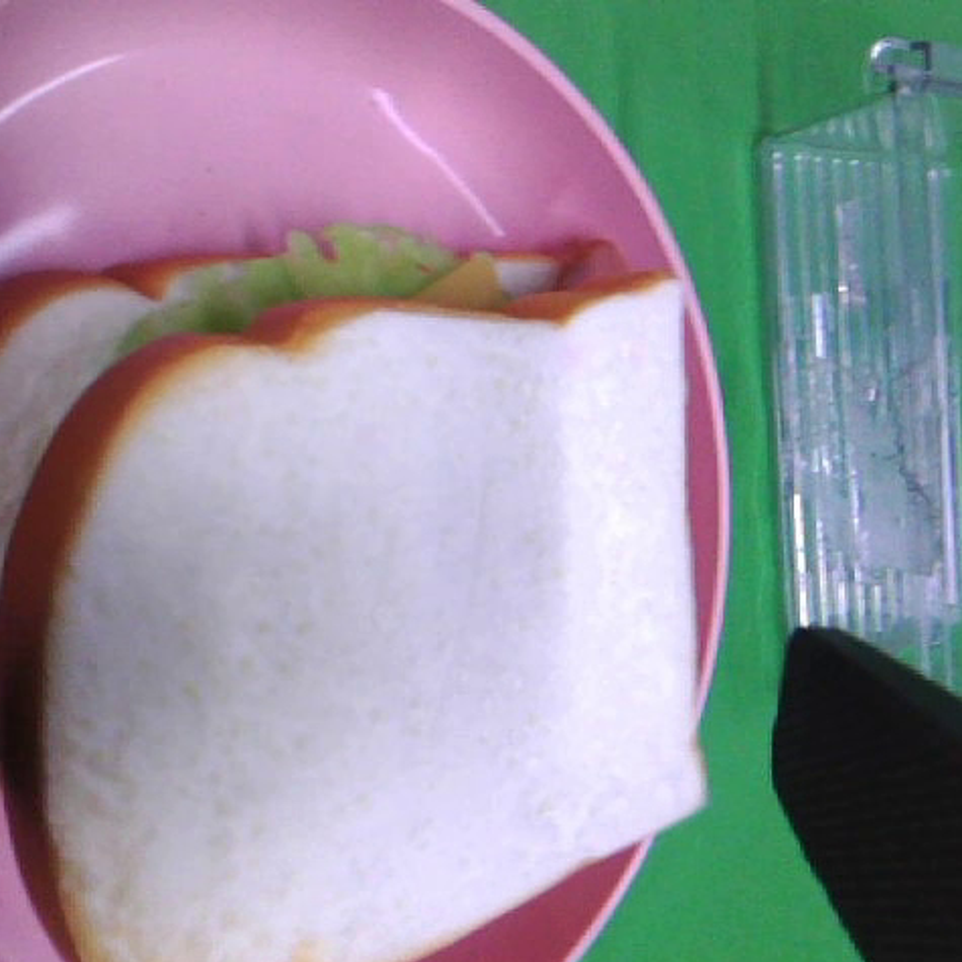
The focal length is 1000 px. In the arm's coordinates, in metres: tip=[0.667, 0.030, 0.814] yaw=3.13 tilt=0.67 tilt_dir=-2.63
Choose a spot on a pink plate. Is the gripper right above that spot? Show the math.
Pink plate: at (27, 132)
Where the gripper would land: (304, 667)
Error right in the picture ≈ -0.022 m
Error up in the picture ≈ 0.078 m
Picture right, in the arm's axes = (cos(yaw), sin(yaw)) = (cos(3.13), sin(3.13)) = (-1.000, 0.012)
Picture up, in the arm's axes = (-sin(yaw), cos(yaw)) = (-0.012, -1.000)
Move = error right · picture right + error up · picture up = -0.022 · (-1.000, 0.012) + 0.078 · (-0.012, -1.000) = (0.021, -0.078) m
Goal = tip + move = (0.667, 0.030) + (0.021, -0.078) = (0.688, -0.048) m
Distance to move = √(0.021² + (-0.078)²) = 0.081 m
Lined up (within 0.02 m)? 0.081 ≥ 0.02, so no
